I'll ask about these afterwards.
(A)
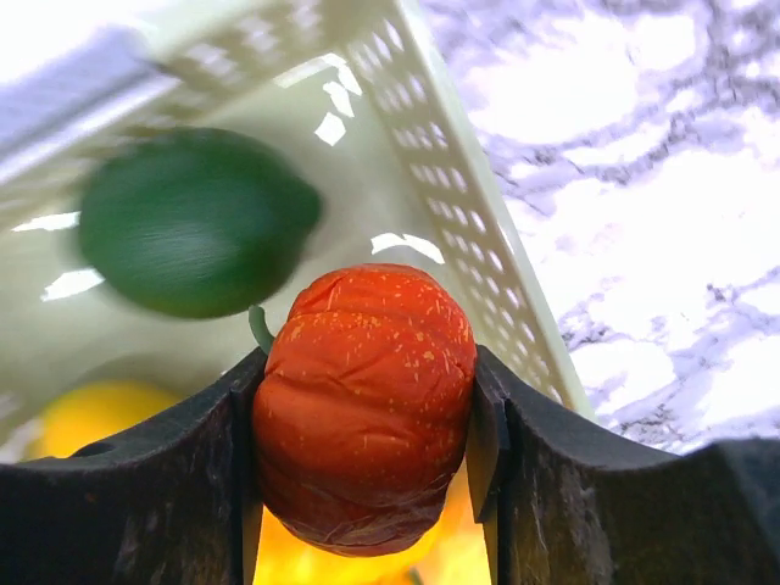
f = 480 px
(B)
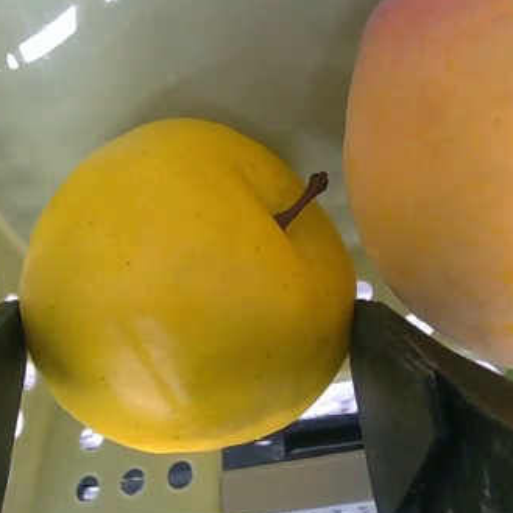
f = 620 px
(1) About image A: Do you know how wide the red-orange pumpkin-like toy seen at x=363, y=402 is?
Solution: Around 1.9 inches, I'd say.
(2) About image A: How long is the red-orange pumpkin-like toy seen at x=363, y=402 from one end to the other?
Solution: It comes to about 2.8 inches.
